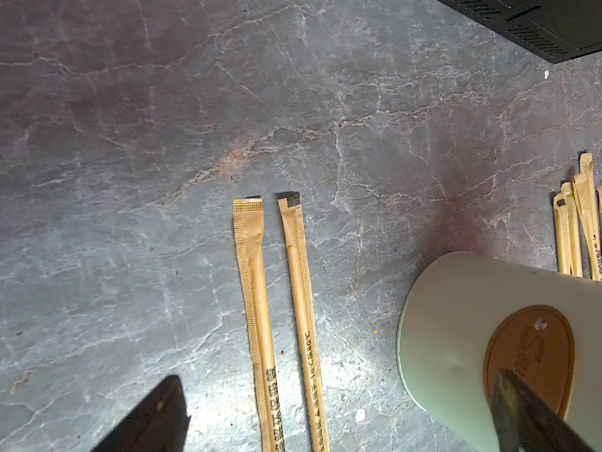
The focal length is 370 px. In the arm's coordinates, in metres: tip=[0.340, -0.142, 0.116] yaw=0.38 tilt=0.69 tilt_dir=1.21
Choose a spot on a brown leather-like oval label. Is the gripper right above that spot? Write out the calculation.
Brown leather-like oval label: pixel (533, 340)
Spot straight below the gripper: (238, 293)
Gap right in the image ≈ 0.111 m
Gap up in the image ≈ -0.015 m
Image right, in the arm's axes = (cos(yaw), sin(yaw)) = (cos(0.38), sin(0.38)) = (0.929, 0.371)
Image up, in the arm's axes = (-sin(yaw), cos(yaw)) = (-0.371, 0.929)
Move = gap right × image right + gap up × image up = 0.111 × (0.929, 0.371) + (-0.015) × (-0.371, 0.929) = (0.109, 0.027) m
New position = tip + move = (0.340, -0.142) + (0.109, 0.027) = (0.449, -0.115) m
Length of the move = √(0.109² + 0.027²) = 0.112 m
Lined up (within 0.02 m)? 0.112 ≥ 0.02, so no
